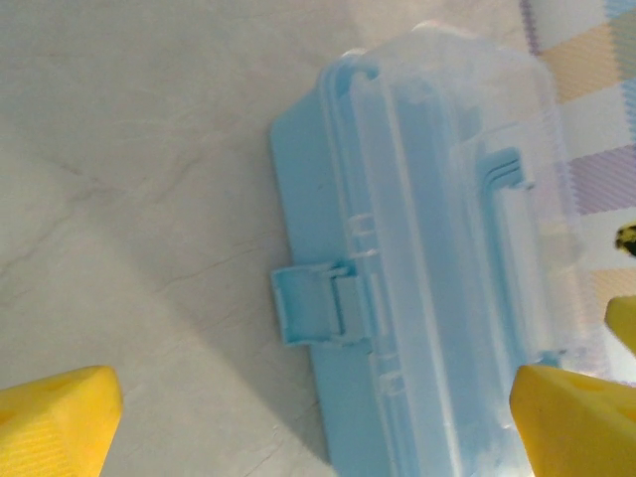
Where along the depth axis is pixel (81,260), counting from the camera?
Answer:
~18.9 cm
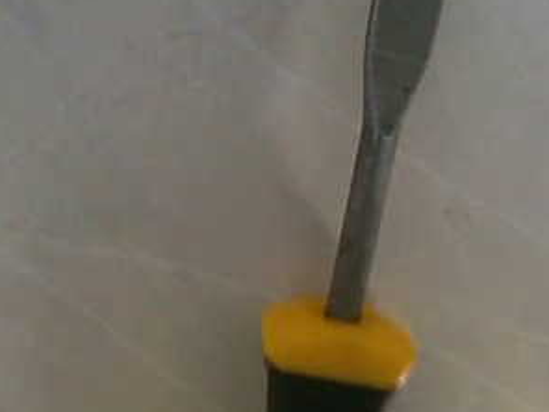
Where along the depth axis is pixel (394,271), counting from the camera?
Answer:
~8.5 cm
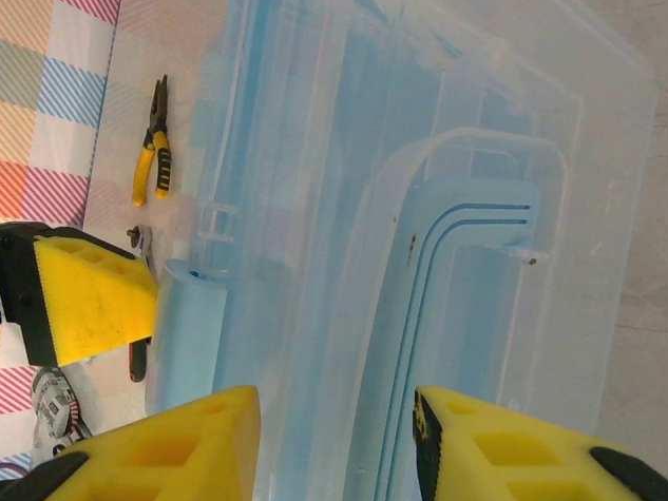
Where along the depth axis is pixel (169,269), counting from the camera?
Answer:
~14.7 cm
